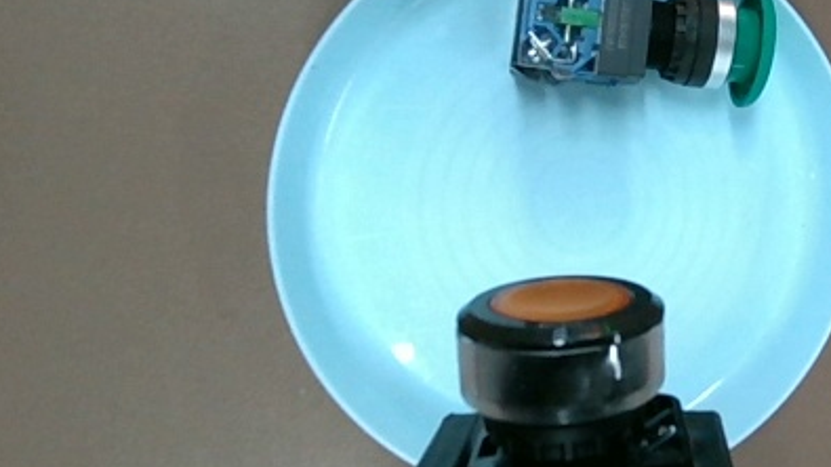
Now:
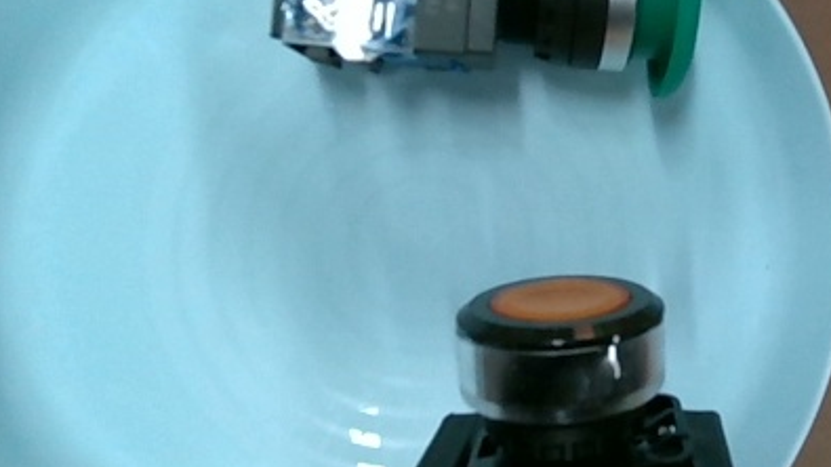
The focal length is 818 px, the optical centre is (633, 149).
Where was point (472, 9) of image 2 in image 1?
[632, 48]
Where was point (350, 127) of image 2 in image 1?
[534, 119]
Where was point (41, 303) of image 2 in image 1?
[336, 227]
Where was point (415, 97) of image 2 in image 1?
[576, 101]
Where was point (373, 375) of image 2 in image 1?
hidden
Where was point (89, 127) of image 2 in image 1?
[372, 113]
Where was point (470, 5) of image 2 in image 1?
[631, 45]
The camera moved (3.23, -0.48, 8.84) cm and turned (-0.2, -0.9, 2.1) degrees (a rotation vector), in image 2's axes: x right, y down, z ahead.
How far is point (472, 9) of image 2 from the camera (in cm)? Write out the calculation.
Match in image 1: (632, 48)
Lens distortion: small
Without the rotation = (632, 48) rotated by (0.2, 0.9, -2.1) degrees = (641, 45)
Parallax in x = 641 - 472 = 169 px
Pixels from centre = 641 - 633 = 8 px
Depth = (focal length * move right - pixels from centre * move ahead) / parallax = (818 * 3.23 - 8 * 8.84) / 169 = (2642.14 - 70.72) / 169 = 2571.42 / 169 = 15.2 cm
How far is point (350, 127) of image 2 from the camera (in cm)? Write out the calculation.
Match in image 1: (534, 119)
Lens distortion: small
Without the rotation = (534, 119) rotated by (0.2, 0.9, -2.1) degrees = (546, 120)
Parallax in x = 546 - 350 = 196 px
Pixels from centre = 546 - 633 = -87 px
Depth = (focal length * move right - pixels from centre * move ahead) / parallax = (818 * 3.23 - (-87) * 8.84) / 196 = (2642.14 - (-769.08)) / 196 = 3411.22 / 196 = 17.4 cm
